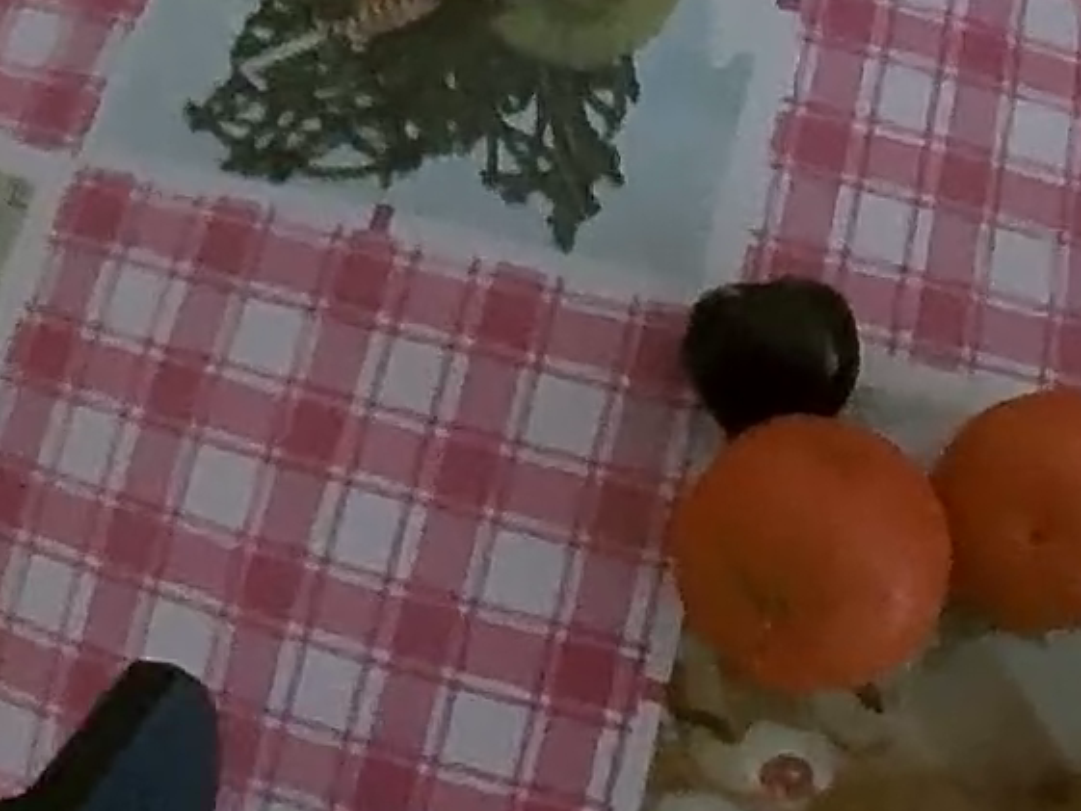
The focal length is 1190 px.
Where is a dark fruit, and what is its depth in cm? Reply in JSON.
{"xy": [769, 345], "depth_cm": 17.5}
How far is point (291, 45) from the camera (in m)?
0.20
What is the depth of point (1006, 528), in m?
0.17
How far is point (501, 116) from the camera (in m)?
0.20
